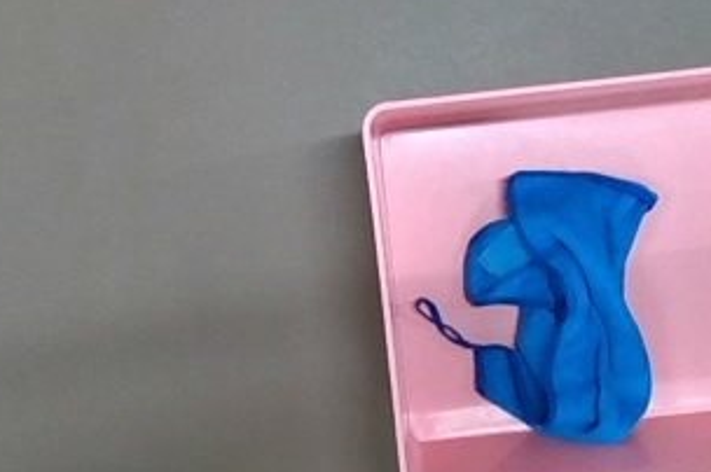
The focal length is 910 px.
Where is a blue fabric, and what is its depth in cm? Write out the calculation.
Pixel: (576, 372)
Edges: (532, 425), (538, 170)
Span in the image = √((538 - 532)² + (425 - 170)²) = 255 px
Actual span ≈ 16.7 cm
Distance from the camera = focal length · actual span / span in the image = 910 · 16.7 / 255 = 59.6 cm
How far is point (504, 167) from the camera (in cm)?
59.9
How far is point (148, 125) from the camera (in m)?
0.60
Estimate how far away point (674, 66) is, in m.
0.59
